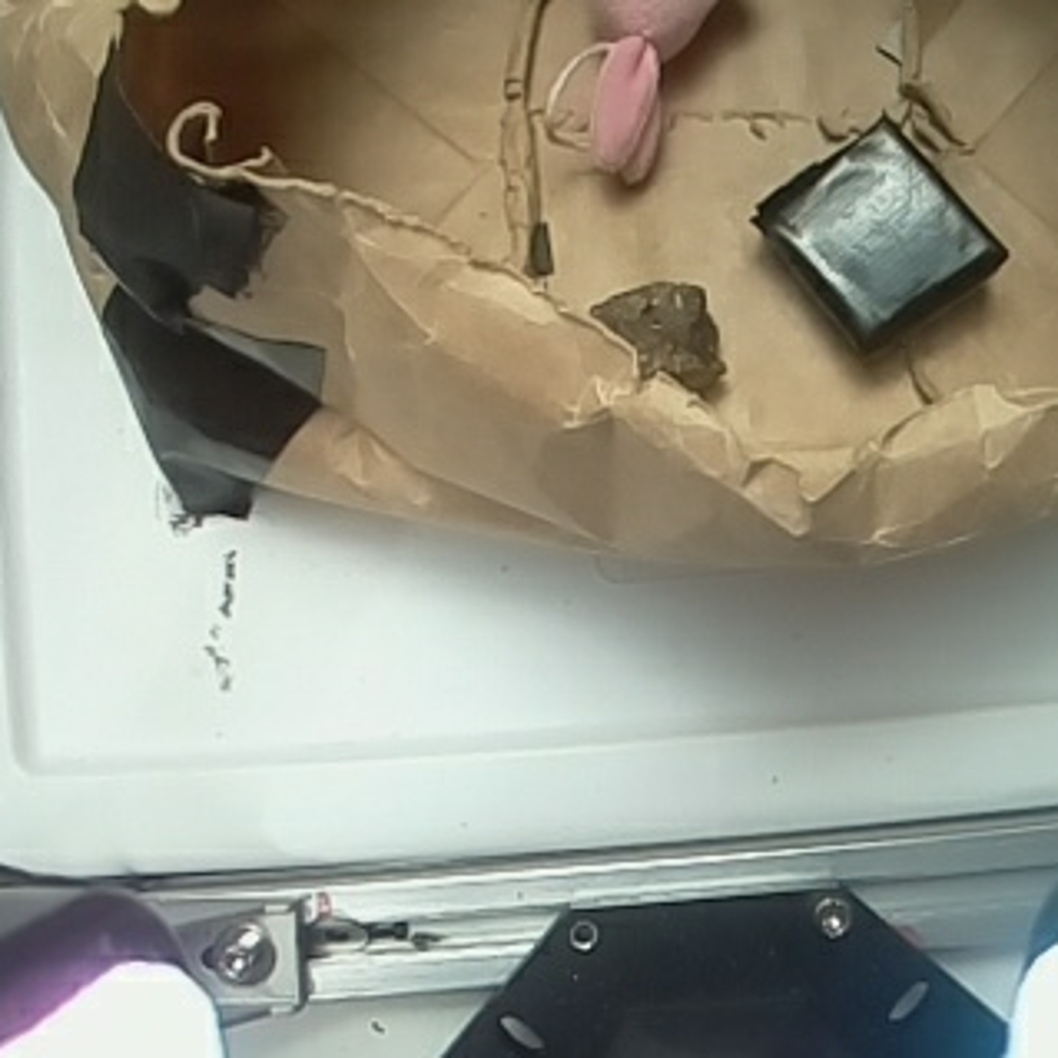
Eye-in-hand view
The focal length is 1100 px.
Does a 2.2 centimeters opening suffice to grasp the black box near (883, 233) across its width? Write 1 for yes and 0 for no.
0
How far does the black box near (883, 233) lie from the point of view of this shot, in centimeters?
approx. 26.4 centimeters
